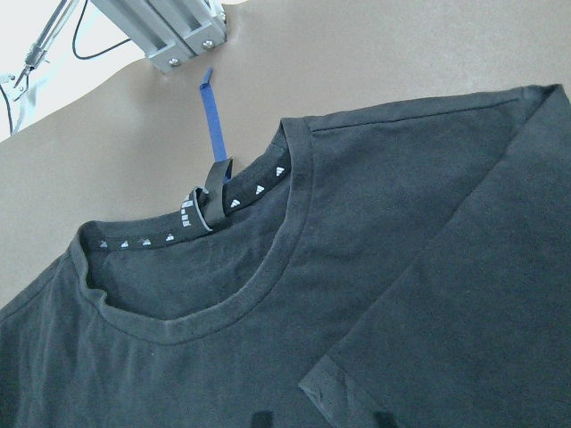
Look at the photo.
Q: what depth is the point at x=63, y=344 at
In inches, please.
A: 12.1 in
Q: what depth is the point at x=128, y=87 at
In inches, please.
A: 14.4 in
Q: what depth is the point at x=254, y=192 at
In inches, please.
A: 11.3 in
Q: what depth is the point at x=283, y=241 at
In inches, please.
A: 10.4 in
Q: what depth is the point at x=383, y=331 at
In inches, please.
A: 8.8 in
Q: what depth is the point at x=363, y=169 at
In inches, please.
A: 10.3 in
